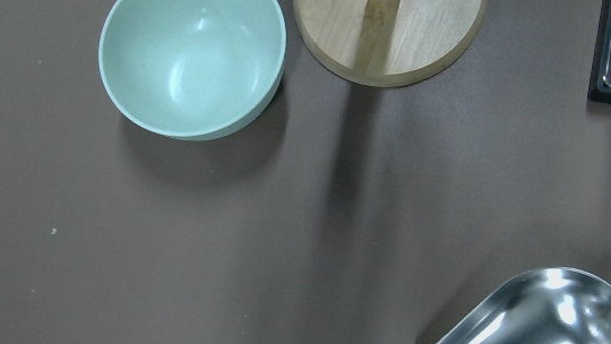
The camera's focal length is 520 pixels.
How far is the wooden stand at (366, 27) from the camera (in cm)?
39.6
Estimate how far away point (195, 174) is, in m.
0.410
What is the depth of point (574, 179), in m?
0.378
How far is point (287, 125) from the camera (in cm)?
40.8
